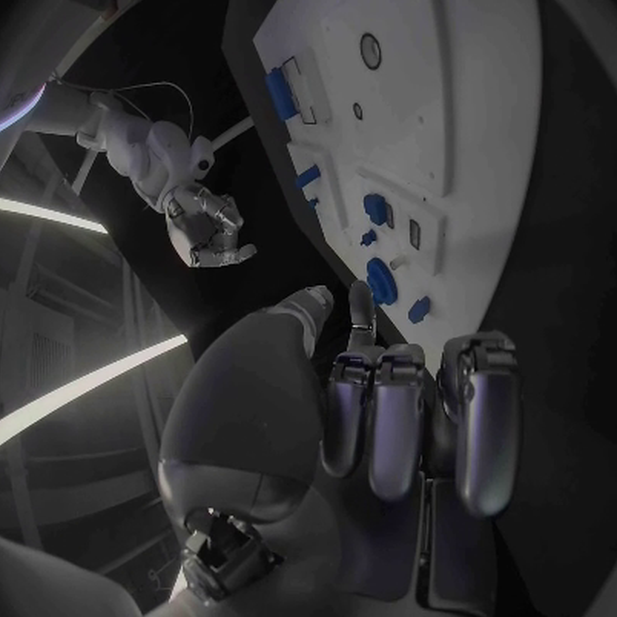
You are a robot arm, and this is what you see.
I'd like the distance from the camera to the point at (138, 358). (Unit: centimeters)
155.8 cm
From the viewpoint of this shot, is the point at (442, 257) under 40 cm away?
Yes
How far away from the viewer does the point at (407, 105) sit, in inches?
4.1 in
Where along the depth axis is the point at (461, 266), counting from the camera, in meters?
0.141 m
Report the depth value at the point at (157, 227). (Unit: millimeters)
1111 mm
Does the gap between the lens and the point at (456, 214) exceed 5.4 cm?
Yes
